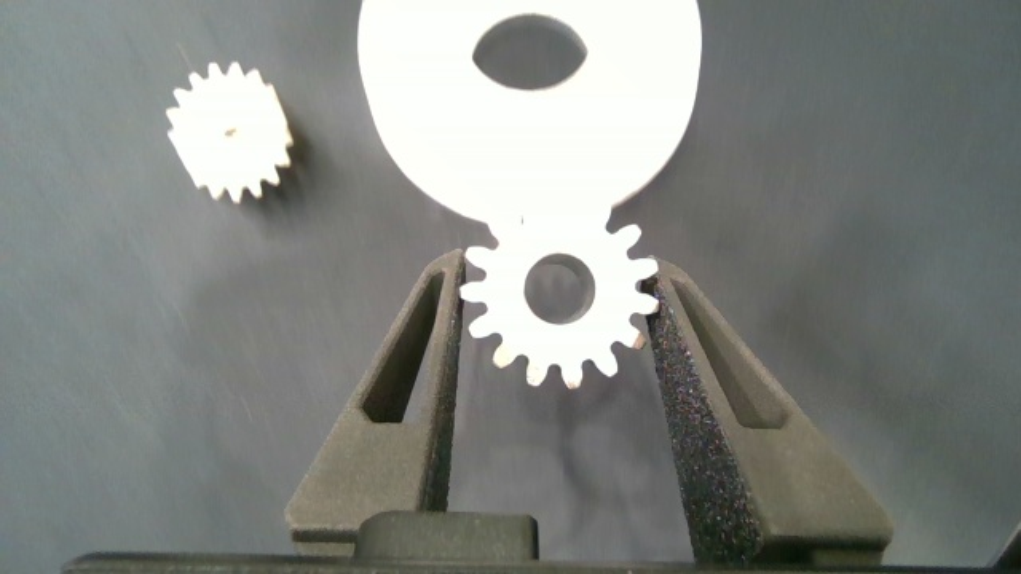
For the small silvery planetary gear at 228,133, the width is 4.2 centimetres.
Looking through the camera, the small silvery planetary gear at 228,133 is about 19.6 centimetres away.
